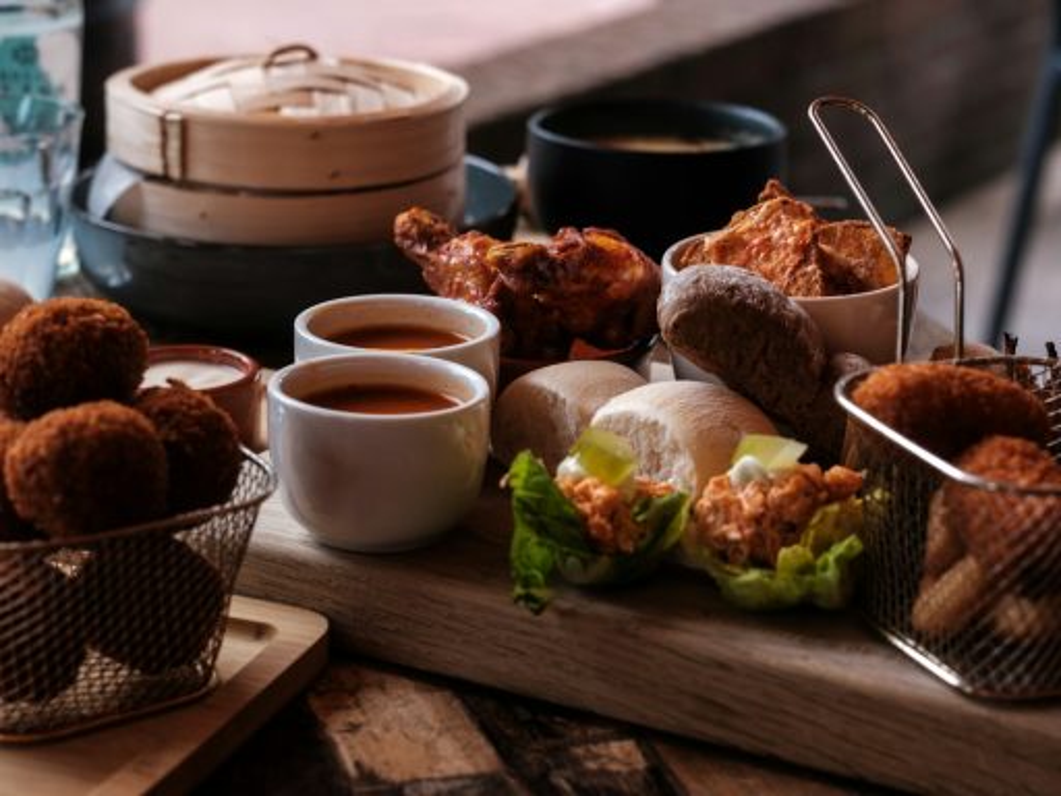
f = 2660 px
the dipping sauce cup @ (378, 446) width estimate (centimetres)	7.0
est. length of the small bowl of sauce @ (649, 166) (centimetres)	12.1
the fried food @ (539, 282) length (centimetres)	10.7
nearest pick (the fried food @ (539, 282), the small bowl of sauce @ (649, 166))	fried food
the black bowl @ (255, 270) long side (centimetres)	18.2
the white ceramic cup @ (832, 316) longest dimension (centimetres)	9.5
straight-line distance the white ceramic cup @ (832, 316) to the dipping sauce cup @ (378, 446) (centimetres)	19.2
